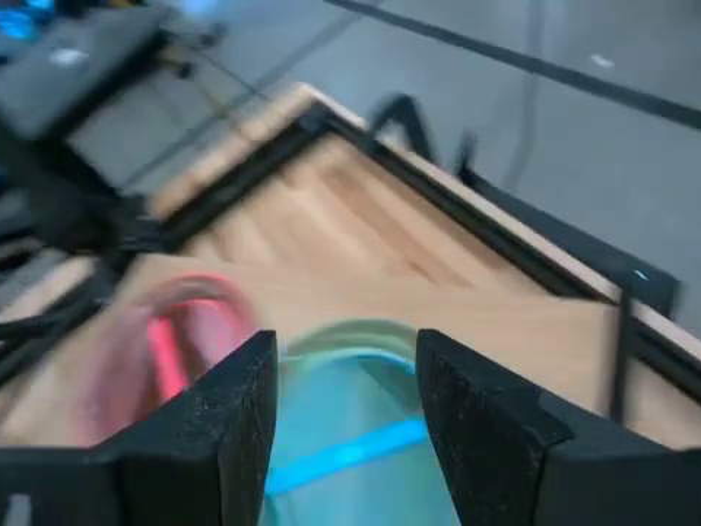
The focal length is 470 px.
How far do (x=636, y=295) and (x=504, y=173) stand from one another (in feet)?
4.566

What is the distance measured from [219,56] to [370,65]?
1.222m

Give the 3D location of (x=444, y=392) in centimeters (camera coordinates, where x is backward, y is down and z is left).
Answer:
(-9.1, 2.4, -1.8)

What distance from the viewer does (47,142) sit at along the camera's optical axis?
81.6 cm

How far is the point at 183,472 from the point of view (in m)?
0.046

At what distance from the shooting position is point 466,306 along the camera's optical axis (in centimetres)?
30.1

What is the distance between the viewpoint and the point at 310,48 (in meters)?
2.533

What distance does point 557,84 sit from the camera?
1705mm

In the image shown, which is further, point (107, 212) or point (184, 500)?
point (107, 212)

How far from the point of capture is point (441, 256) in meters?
0.507

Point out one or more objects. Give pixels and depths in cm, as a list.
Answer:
- blue-green plate [348,424]: 27.8 cm

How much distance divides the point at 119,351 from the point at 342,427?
0.699 feet

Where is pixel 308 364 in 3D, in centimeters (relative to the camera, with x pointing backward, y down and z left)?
(-30.6, 6.6, 2.8)

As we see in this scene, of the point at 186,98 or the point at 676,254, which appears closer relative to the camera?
the point at 676,254

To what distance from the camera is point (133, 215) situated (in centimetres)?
72.8

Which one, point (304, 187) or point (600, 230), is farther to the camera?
point (600, 230)

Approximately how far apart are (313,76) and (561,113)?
1227mm

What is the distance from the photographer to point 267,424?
3.53 inches
